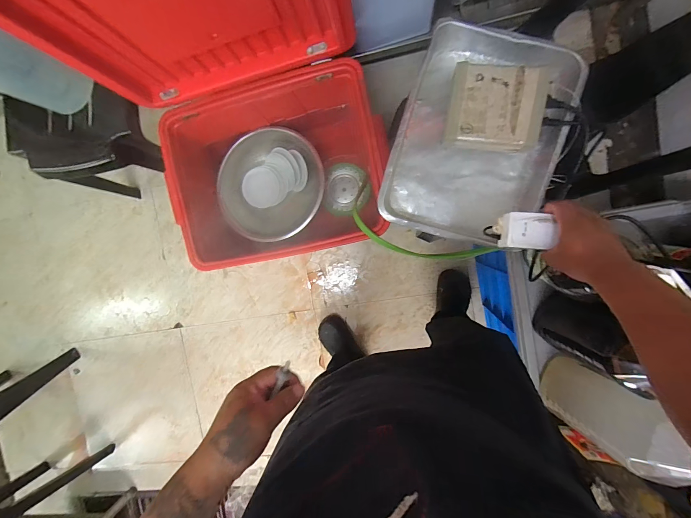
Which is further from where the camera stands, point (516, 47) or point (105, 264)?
point (105, 264)

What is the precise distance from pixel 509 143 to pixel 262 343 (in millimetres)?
1103

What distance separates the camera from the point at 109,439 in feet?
4.426

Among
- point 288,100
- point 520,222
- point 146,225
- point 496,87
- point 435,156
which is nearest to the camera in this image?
point 520,222

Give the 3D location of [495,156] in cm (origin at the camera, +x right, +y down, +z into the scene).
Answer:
(33.5, -22.9, 67.8)

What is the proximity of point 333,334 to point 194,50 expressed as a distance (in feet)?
3.046

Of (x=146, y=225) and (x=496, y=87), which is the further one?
(x=146, y=225)

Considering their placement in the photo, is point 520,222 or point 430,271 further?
point 430,271

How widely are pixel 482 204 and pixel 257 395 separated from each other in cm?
60.3

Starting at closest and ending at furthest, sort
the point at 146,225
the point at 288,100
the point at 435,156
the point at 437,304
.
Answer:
the point at 435,156 → the point at 288,100 → the point at 437,304 → the point at 146,225

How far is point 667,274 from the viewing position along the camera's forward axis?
45.9 centimetres

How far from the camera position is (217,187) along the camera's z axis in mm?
1004

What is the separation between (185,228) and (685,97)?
4.553ft

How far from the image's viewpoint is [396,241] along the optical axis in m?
1.088

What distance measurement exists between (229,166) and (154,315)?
29.81 inches

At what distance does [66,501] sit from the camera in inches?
54.49

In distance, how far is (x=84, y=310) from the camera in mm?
1393

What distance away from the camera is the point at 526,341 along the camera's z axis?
2.409 feet

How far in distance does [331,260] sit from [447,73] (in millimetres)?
708

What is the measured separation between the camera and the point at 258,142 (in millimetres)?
1034

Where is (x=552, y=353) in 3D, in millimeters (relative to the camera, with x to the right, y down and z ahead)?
(512, 236, 752)

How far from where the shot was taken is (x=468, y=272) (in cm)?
110.4

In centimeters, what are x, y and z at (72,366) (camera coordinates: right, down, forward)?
(-121.1, 47.9, 134.4)
